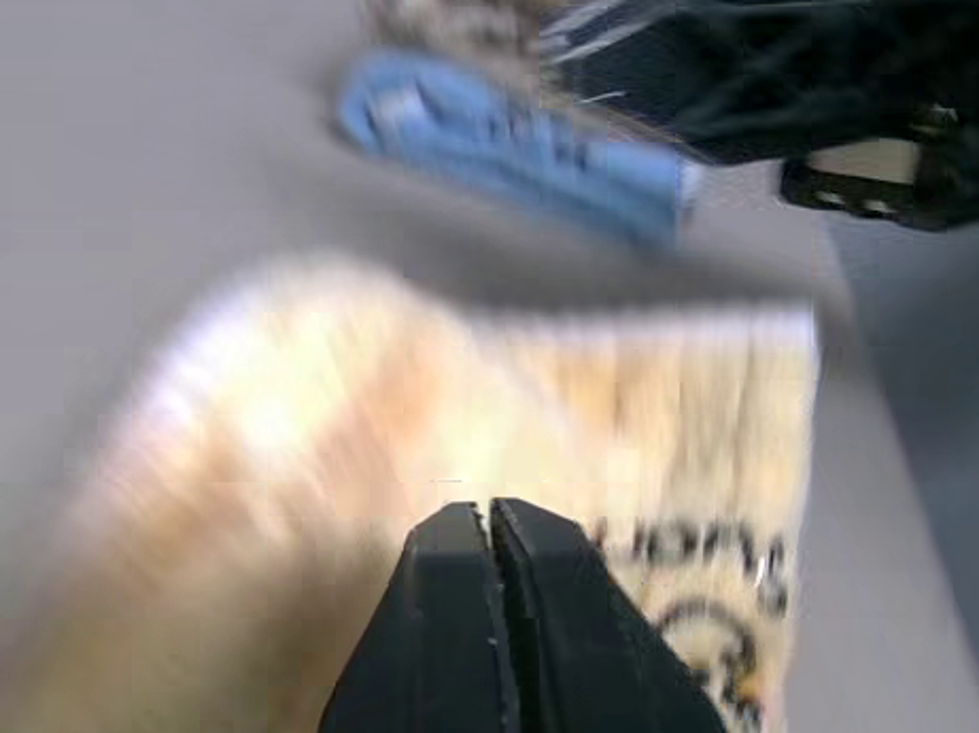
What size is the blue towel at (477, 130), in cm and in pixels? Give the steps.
Actual span ≈ 14.9 cm
Edges: (346, 83), (682, 204)
Span in the image = √((682 − 346)² + (204 − 83)²) = 357 px
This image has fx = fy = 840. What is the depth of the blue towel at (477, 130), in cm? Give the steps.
Depth = focal length × actual span ÷ span in the image = 840 × 14.9 ÷ 357 = 35.1 cm
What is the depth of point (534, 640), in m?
0.07
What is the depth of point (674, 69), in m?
0.12
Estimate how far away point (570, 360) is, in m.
0.16
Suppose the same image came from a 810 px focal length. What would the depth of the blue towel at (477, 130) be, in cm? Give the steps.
Depth = focal length × actual span ÷ span in the image = 810 × 14.9 ÷ 357 = 33.8 cm
